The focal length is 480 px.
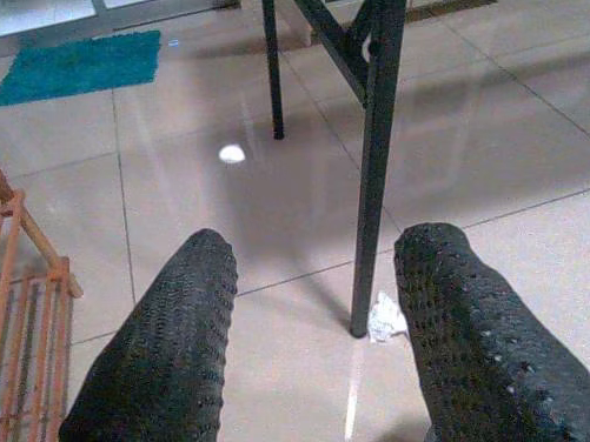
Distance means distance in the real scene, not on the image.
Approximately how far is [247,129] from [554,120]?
737mm

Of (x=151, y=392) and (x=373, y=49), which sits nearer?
(x=151, y=392)

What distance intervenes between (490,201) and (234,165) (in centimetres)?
56.8

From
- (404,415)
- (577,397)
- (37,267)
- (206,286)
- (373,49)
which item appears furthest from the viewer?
(37,267)

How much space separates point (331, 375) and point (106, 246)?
0.534 metres

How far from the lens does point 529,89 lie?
48.43 inches

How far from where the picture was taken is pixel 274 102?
1.109 m

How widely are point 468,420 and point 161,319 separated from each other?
0.045 meters

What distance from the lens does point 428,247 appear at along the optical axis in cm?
8.6

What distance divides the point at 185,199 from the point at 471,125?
704 millimetres

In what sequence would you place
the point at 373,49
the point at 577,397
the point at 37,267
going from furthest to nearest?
the point at 37,267, the point at 373,49, the point at 577,397

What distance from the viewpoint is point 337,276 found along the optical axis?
0.913m

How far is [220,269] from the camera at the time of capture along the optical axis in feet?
0.284

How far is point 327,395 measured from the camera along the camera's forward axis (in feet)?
2.523

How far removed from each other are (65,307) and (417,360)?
885mm

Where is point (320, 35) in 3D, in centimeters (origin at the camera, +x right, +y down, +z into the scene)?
(3.3, -23.6, 60.3)

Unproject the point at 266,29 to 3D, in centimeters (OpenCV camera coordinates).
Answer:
(-6.0, -40.3, 99.5)

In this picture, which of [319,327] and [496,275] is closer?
[496,275]

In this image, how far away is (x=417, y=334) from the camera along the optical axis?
85 millimetres

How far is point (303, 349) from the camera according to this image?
82.1 cm

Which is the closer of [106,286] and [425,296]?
[425,296]

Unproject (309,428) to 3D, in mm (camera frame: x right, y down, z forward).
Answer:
(21, 320, 738)

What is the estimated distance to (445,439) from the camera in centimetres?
7.3
